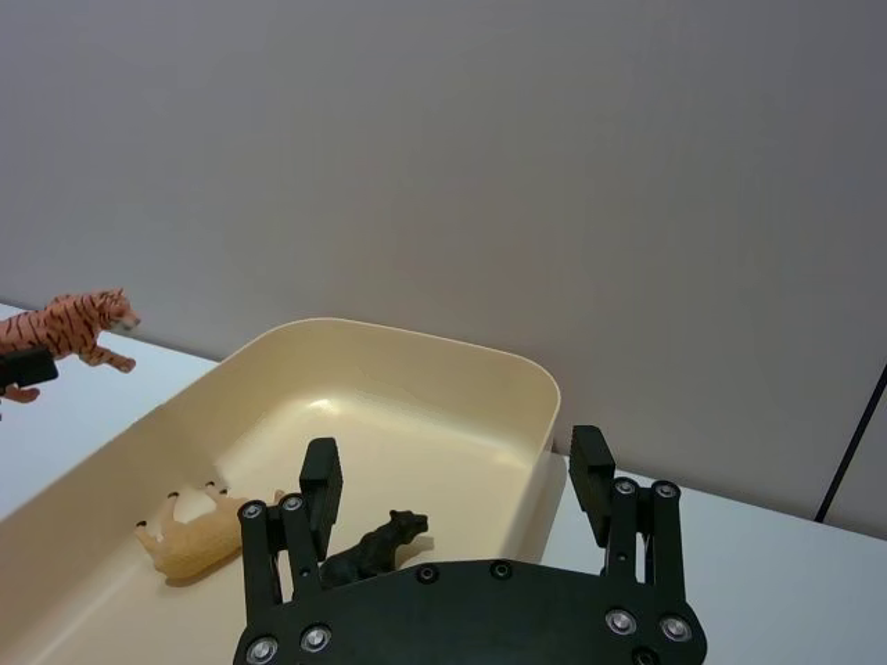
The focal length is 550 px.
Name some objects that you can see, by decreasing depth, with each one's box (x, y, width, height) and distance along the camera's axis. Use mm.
1. cream plastic bin: [0, 319, 560, 346]; 442 mm
2. tan animal figurine: [136, 482, 113, 98]; 331 mm
3. black panther figurine: [320, 510, 108, 79]; 319 mm

